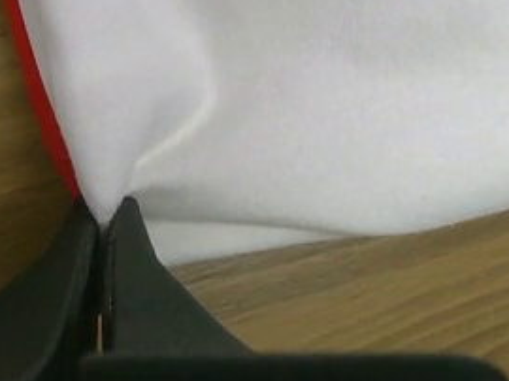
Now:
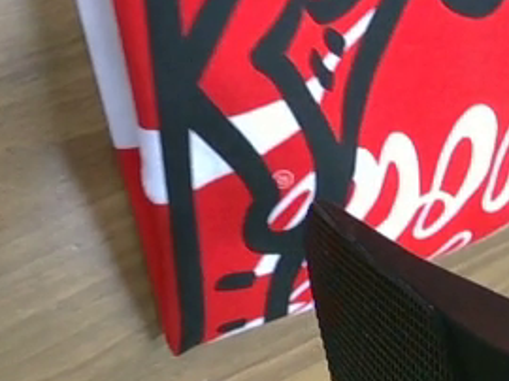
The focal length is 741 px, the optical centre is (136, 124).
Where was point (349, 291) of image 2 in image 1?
on the gripper
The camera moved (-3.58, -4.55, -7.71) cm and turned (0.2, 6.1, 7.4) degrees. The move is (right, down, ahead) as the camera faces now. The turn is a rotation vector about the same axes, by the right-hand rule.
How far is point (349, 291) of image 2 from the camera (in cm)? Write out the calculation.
Match in image 1: it moves with the camera, so can't triangulate
Estimated depth ≈ 12.0 cm
